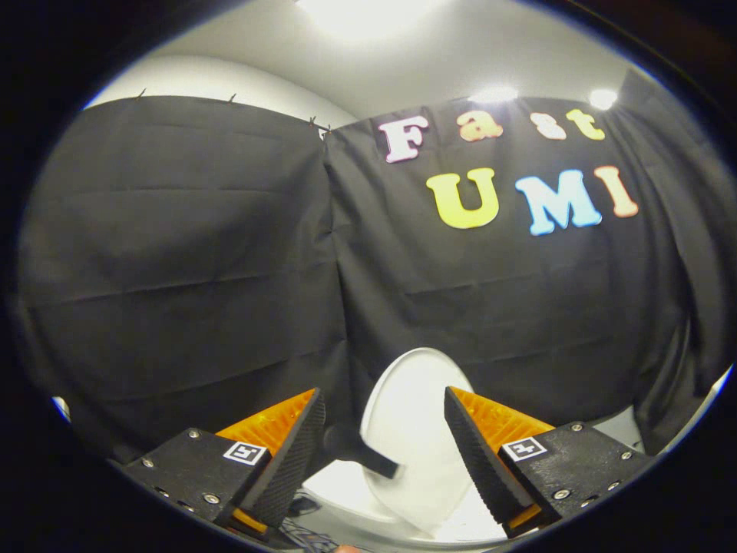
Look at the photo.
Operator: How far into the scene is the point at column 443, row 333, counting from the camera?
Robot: roughly 1.075 metres
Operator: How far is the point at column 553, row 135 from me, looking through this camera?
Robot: roughly 0.897 metres
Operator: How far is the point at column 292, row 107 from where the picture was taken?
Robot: roughly 1.794 metres
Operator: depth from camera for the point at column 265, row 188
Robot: roughly 1.003 metres
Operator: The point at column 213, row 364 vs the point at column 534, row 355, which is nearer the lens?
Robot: the point at column 213, row 364
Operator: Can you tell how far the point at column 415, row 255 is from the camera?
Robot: roughly 1.153 metres
